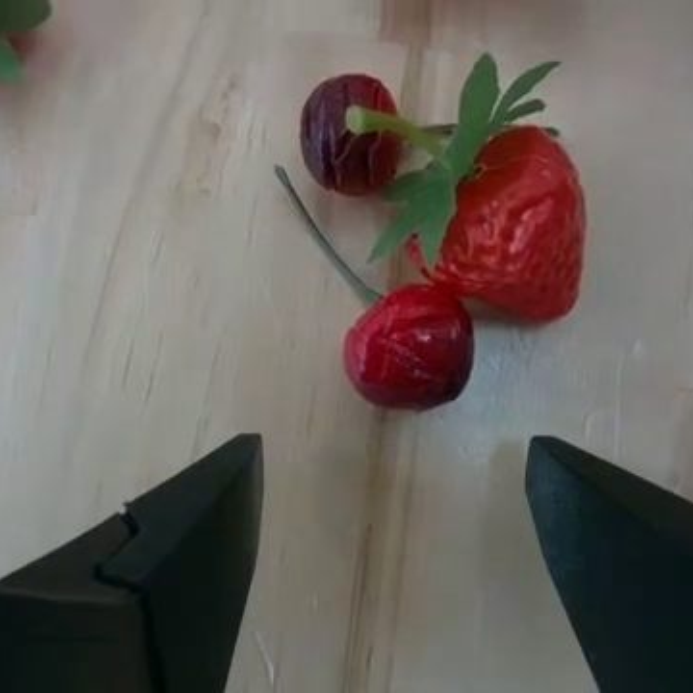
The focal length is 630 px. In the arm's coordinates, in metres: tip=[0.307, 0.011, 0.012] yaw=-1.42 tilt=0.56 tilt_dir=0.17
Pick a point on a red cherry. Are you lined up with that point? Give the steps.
Red cherry: pixel (410, 347)
Going straight down, the gripper lands at: (394, 463)
Error right in the picture ≈ 0.003 m
Error up in the picture ≈ 0.019 m
Picture right, in the arm's axes = (cos(yaw), sin(yaw)) = (cos(-1.42), sin(-1.42)) = (0.150, -0.989)
Picture up, in the arm's axes = (-sin(yaw), cos(yaw)) = (0.989, 0.150)
Move = error right × picture right + error up × picture up = 0.003 × (0.150, -0.989) + 0.019 × (0.989, 0.150) = (0.019, 0.000) m
New position = tip + move = (0.307, 0.011) + (0.019, 0.000) = (0.326, 0.011) m
Distance to move = √(0.019² + 0.000²) = 0.019 m
Lined up (within 0.02 m)? 0.019 < 0.02, so yes
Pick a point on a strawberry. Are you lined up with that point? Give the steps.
Strawberry: pixel (509, 193)
Going straight down, the gripper lands at: (394, 463)
Error right in the picture ≈ 0.017 m
Error up in the picture ≈ 0.041 m
Picture right, in the arm's axes = (cos(yaw), sin(yaw)) = (cos(-1.42), sin(-1.42)) = (0.150, -0.989)
Picture up, in the arm's axes = (-sin(yaw), cos(yaw)) = (0.989, 0.150)
Move = error right × picture right + error up × picture up = 0.017 × (0.150, -0.989) + 0.041 × (0.989, 0.150) = (0.043, -0.011) m
New position = tip + move = (0.307, 0.011) + (0.043, -0.011) = (0.350, 0.000) m
Distance to move = √(0.043² + (-0.011)²) = 0.044 m
Lined up (within 0.02 m)? 0.044 ≥ 0.02, so no
